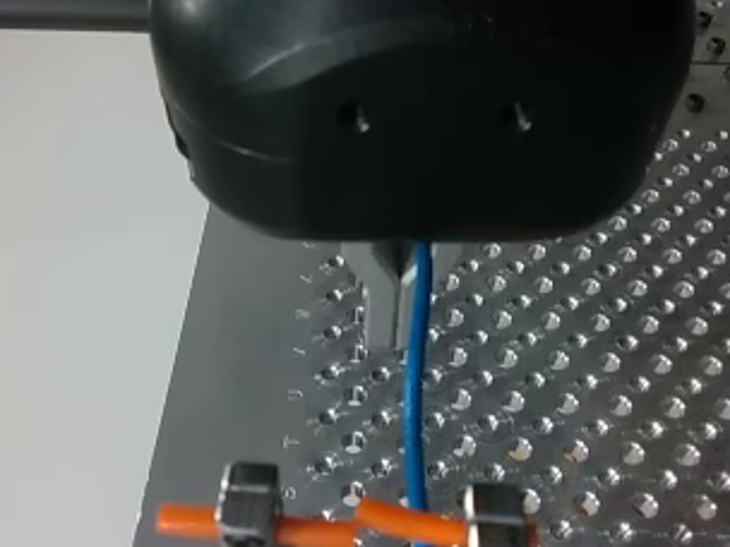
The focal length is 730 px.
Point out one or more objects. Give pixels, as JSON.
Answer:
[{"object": "cable", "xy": [414, 428]}]

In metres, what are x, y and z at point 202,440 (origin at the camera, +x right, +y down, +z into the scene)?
(-0.059, 0.061, 0.264)

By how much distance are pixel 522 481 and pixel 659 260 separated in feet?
0.44

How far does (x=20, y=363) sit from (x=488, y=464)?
192 millimetres

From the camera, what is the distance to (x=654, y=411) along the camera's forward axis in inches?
11.00

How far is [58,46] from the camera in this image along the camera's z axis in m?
0.46

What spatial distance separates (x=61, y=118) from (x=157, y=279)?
0.461 ft

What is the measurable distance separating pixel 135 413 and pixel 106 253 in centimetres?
9.4

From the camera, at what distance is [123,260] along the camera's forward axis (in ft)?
1.11

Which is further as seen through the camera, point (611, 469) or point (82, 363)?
point (82, 363)

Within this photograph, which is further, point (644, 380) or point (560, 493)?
point (644, 380)

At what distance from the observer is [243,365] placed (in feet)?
0.94

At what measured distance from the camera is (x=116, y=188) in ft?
1.22

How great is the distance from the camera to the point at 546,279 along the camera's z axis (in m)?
0.32

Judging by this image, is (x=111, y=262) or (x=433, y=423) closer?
(x=433, y=423)

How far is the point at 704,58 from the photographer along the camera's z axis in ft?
1.46

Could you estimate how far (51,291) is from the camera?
32.4 cm

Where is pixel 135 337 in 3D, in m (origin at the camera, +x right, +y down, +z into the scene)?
(-0.097, 0.027, 0.306)
